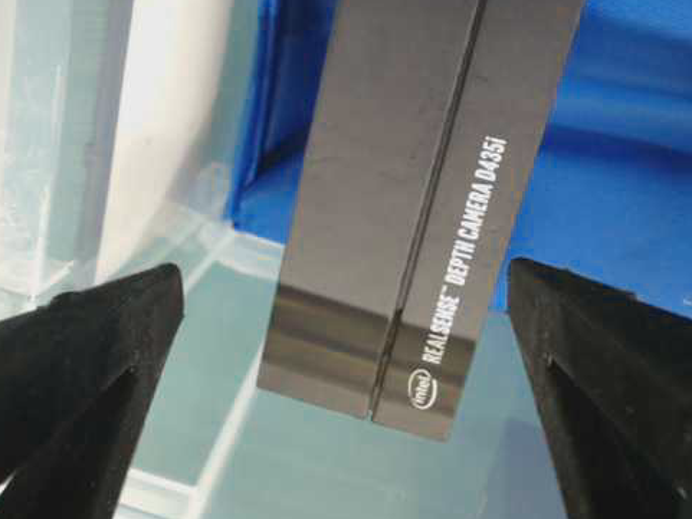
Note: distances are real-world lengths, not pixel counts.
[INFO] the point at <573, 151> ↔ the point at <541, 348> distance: 16.6 cm
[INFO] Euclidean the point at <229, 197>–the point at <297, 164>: 2.6 cm
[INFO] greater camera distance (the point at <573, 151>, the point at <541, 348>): The point at <573, 151>
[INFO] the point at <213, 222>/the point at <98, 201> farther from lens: The point at <213, 222>
